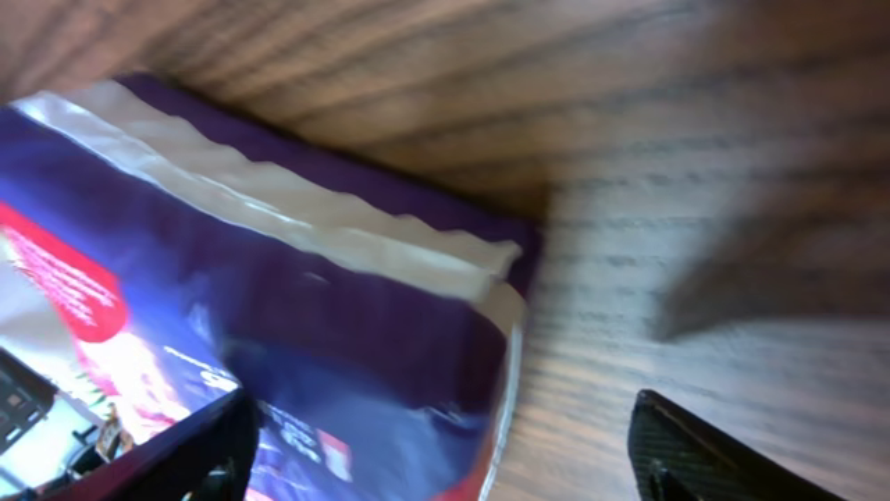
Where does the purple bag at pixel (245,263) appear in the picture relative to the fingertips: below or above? above
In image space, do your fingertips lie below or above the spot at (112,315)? below
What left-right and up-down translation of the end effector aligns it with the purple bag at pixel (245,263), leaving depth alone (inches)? left: 1.4; up: 1.4
